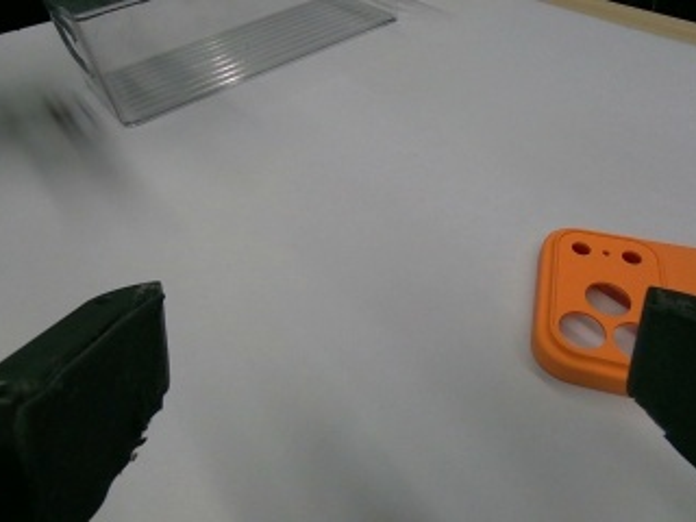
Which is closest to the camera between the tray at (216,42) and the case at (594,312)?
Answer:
the case
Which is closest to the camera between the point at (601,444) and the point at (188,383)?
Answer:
the point at (601,444)
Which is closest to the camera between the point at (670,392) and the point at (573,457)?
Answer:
the point at (670,392)
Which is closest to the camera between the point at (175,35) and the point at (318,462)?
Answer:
the point at (318,462)
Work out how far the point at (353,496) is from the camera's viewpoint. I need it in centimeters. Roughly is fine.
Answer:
16 centimetres
